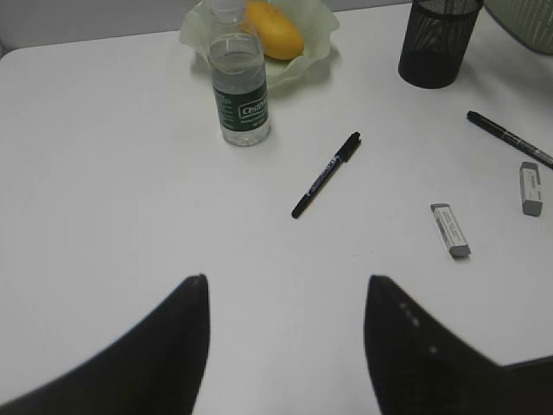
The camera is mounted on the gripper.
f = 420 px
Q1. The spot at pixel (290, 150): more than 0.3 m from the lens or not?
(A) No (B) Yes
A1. (B) Yes

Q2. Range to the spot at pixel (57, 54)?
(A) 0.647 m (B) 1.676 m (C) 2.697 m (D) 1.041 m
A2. (A) 0.647 m

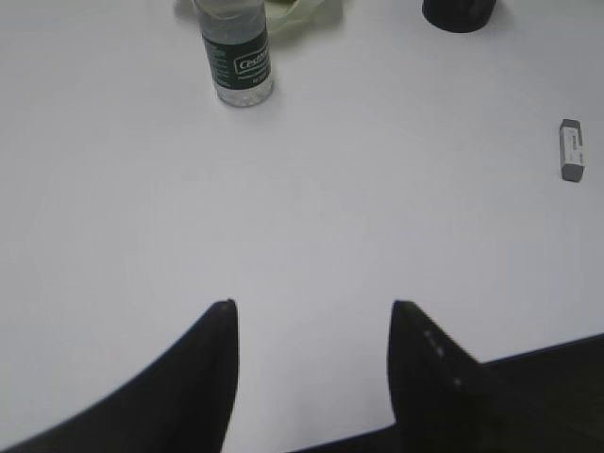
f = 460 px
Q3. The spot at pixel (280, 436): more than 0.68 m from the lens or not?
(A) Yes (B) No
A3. (B) No

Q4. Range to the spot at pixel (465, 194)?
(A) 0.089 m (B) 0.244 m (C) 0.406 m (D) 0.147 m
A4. (C) 0.406 m

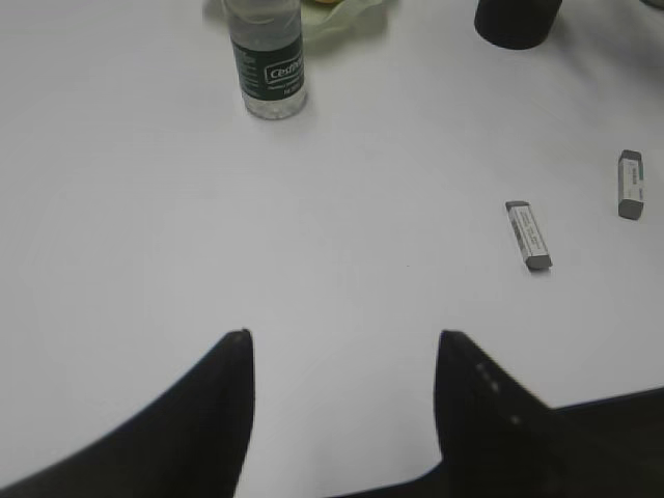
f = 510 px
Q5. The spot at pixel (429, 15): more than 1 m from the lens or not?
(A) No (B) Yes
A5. (A) No

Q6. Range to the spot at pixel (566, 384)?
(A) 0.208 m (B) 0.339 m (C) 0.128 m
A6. (B) 0.339 m

